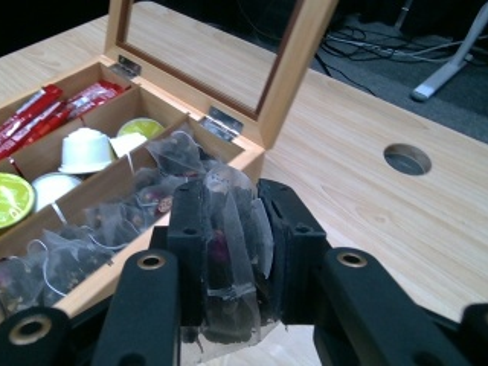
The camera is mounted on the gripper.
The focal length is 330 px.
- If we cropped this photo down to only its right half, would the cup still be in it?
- No
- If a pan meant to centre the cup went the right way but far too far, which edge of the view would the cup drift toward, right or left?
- Right
